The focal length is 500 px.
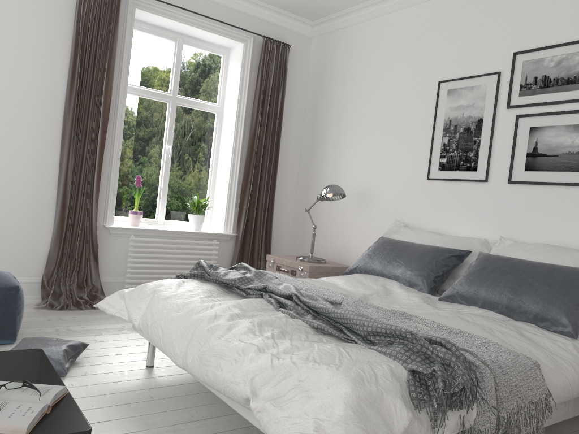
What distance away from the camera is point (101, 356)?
3.03 metres

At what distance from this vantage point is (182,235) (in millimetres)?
4794

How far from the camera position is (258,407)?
1668mm

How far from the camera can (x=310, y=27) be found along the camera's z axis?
215 inches

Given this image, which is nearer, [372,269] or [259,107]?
[372,269]

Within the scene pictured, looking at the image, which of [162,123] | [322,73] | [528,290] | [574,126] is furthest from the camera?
[322,73]

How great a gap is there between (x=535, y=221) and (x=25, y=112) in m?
3.89

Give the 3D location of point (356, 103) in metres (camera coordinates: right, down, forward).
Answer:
(0.65, -1.11, 4.89)

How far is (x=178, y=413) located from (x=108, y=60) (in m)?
3.07

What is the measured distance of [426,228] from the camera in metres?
4.10

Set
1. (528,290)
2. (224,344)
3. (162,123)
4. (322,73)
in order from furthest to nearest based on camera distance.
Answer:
(322,73)
(162,123)
(528,290)
(224,344)

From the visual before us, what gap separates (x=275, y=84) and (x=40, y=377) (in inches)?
155

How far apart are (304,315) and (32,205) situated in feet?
9.18

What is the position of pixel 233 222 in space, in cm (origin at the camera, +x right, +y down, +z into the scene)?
(-57, 6, 514)

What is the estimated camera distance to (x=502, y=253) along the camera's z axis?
3.25 m

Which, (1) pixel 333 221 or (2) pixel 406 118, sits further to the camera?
(1) pixel 333 221

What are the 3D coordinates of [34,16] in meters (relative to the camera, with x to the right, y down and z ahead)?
(-2.00, -1.57, 3.94)

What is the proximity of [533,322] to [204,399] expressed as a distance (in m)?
1.77

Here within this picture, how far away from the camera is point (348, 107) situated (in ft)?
16.3

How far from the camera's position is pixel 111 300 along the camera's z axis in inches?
117

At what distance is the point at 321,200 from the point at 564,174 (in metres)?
1.91

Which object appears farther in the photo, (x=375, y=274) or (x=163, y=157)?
(x=163, y=157)

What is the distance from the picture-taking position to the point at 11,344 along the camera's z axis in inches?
120
